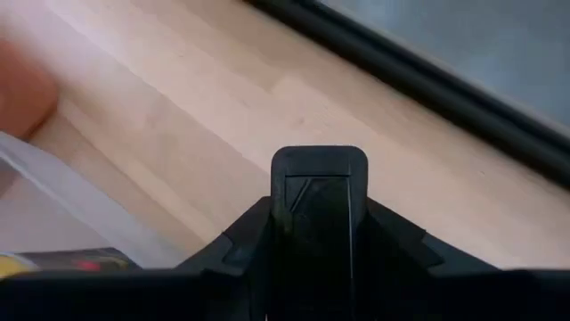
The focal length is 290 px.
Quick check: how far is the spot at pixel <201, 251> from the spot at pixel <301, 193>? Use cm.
3.6 cm.
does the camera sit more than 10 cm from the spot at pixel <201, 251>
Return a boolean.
False
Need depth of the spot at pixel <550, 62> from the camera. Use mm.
201 mm.
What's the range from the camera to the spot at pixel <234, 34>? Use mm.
231 mm.
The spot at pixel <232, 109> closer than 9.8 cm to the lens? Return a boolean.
False
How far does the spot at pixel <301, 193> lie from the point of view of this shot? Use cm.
9.0 cm.
